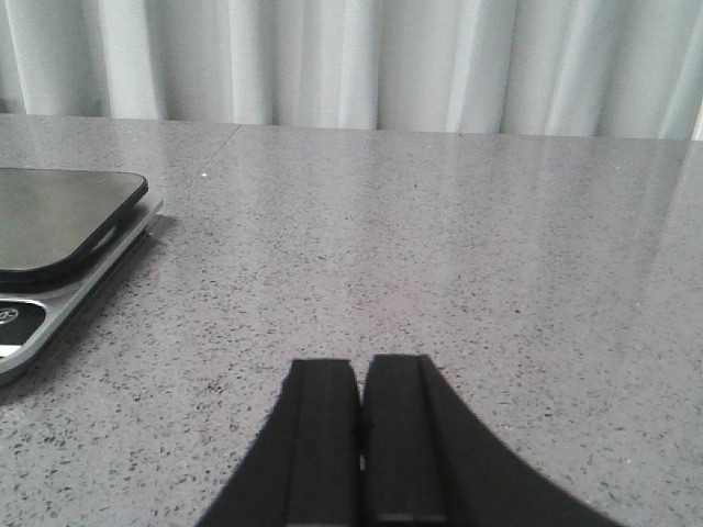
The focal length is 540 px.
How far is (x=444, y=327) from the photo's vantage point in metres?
0.29

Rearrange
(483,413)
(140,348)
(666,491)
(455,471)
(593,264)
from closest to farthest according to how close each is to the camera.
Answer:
(455,471), (666,491), (483,413), (140,348), (593,264)

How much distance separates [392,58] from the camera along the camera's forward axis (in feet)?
2.23

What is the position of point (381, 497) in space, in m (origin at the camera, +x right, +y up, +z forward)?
(0.004, -0.033, 0.072)

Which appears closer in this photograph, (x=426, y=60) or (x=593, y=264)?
(x=593, y=264)

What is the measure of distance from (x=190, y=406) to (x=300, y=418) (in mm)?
160

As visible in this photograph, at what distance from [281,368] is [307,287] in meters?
0.08

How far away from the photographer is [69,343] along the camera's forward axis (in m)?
0.27

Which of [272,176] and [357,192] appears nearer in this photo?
[357,192]

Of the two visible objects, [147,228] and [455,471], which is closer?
[455,471]

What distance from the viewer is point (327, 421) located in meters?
0.09

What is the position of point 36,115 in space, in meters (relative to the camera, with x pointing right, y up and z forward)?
(-0.385, 0.167, 0.675)

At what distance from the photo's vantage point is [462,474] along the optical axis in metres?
0.07

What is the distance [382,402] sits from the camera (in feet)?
0.30

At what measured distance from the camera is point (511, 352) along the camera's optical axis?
27.2 centimetres

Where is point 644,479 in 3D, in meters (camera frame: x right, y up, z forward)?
(0.111, -0.086, 0.205)

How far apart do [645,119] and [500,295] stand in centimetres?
50.3

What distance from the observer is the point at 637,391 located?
0.25m

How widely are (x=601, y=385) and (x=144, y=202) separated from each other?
0.30 m

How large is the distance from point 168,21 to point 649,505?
66.7 centimetres

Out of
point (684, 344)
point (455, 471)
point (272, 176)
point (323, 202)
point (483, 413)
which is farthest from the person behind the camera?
point (272, 176)

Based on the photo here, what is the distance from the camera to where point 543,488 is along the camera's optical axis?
6.7 cm

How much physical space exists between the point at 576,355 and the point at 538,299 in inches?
2.10
